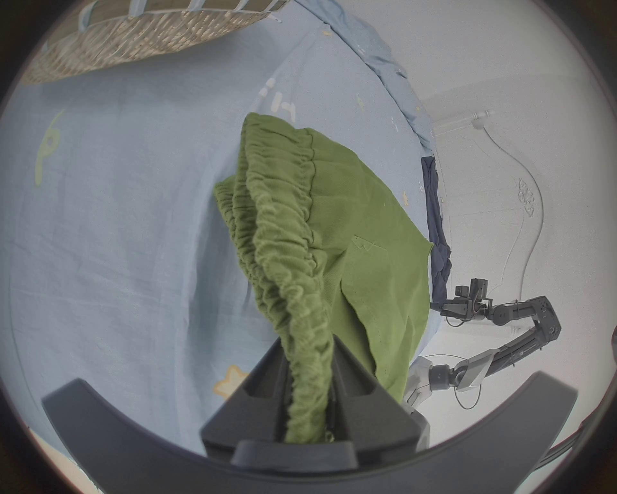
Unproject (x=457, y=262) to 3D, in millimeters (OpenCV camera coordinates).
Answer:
(834, 85, 739)

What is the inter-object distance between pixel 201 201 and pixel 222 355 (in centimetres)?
10.1

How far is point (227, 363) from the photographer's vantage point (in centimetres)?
9.3

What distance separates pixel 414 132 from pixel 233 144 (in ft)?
2.771

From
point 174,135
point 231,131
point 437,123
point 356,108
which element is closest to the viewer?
point 174,135

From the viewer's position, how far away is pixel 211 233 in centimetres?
9.5

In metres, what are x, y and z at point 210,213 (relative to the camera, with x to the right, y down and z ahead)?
(-0.062, -0.021, 0.094)

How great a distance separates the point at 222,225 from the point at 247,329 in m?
0.072

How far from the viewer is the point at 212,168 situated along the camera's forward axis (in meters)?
0.094

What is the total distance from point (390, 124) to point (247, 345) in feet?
1.756

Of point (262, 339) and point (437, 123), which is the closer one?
point (262, 339)

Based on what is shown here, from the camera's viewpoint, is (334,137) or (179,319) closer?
(179,319)

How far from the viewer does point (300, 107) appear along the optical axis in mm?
146

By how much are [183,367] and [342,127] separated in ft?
0.972

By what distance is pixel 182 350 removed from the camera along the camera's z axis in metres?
0.075

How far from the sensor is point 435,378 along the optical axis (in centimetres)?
34.6

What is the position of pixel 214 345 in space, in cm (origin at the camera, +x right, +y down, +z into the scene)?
(-6.1, 6.4, 8.9)

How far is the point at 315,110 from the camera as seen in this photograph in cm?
16.2

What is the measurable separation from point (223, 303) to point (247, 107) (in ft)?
0.500

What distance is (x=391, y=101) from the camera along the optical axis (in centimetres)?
42.2

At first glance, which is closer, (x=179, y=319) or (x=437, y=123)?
(x=179, y=319)

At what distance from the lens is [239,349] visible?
10.0cm

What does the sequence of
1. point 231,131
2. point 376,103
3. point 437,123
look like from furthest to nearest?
1. point 437,123
2. point 376,103
3. point 231,131
